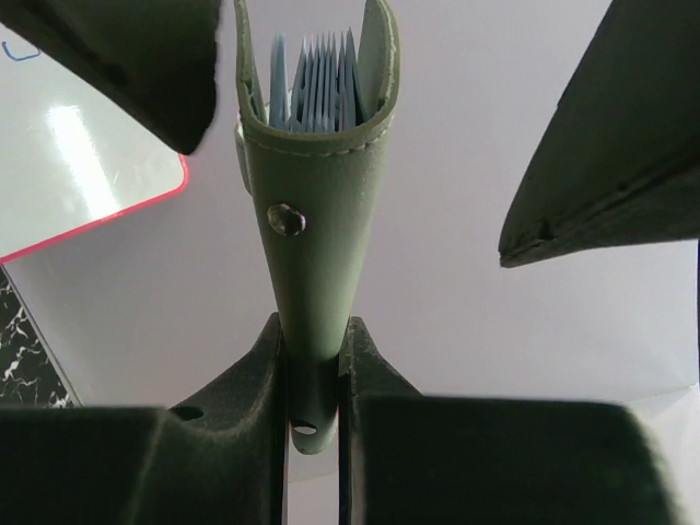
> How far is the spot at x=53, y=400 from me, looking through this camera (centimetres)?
61 centimetres.
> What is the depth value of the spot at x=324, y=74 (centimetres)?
8 centimetres.
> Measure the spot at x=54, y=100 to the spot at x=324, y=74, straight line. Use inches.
20 inches.
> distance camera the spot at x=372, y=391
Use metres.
0.08 metres.
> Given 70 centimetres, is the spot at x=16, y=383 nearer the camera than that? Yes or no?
Yes.
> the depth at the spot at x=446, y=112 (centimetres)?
63 centimetres.
